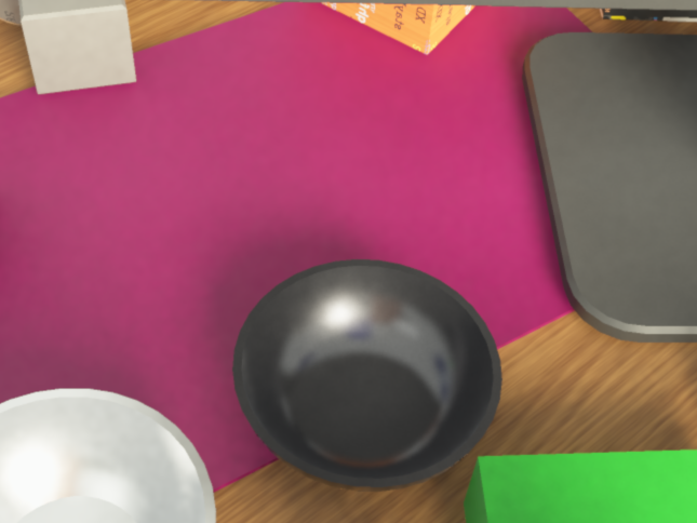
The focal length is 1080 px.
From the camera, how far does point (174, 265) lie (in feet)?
1.38

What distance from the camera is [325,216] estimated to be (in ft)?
1.44

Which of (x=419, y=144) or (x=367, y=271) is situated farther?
(x=419, y=144)

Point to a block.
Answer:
[72, 37]

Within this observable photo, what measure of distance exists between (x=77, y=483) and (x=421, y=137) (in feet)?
0.69

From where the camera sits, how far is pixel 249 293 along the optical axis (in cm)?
41.3

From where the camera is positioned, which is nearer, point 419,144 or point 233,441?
point 233,441

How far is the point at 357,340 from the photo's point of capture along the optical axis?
1.299 ft

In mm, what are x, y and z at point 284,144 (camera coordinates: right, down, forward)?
(-27, -50, 463)

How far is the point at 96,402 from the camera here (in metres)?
0.34

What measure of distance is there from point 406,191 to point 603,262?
0.09 meters

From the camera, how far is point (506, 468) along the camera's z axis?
338mm

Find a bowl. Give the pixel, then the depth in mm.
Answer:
(366,374), 389 mm

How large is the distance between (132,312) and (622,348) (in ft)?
0.61

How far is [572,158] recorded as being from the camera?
0.45 meters

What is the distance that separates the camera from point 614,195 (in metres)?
0.44

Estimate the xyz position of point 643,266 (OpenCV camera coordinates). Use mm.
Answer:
(114, 2, 420)
